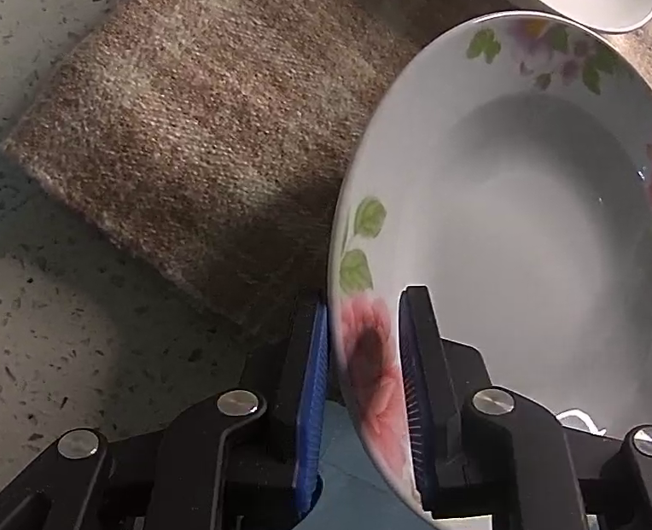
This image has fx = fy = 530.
What depth does the camera see the surface at (384, 382) at (cm)? No need to be exact. Return JSON. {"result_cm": 13}
For this image, is the surface at (305, 107) less than 9cm away from the camera? Return JSON. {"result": false}
Now determine: the surface at (117, 351) or the surface at (111, 199), which is farther from the camera? Return JSON. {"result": "surface at (117, 351)"}
The surface at (117, 351) is how far from the surface at (384, 382) (cm)? No need to be exact. Return JSON. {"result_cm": 8}
